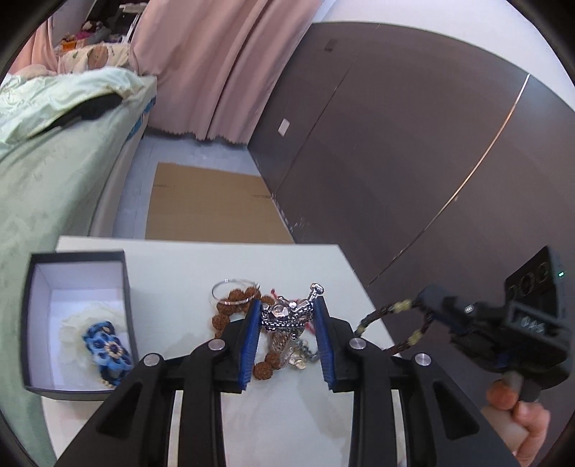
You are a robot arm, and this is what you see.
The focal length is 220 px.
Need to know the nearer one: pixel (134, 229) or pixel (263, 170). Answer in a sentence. In the comparison between pixel (134, 229) and pixel (263, 170), the closer to the camera is pixel (134, 229).
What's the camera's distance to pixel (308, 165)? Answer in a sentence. The estimated depth of pixel (308, 165) from the camera is 41.2 in.
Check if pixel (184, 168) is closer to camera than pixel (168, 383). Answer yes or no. no
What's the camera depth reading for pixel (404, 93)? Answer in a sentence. In this image, the depth of pixel (404, 93) is roughly 22.8 in.
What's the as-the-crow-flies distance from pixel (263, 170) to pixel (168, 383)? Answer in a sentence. Taking depth into account, pixel (263, 170) and pixel (168, 383) are 58.1 in apart.
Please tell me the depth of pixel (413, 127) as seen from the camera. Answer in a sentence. The distance from the camera to pixel (413, 127) is 22.8 in.
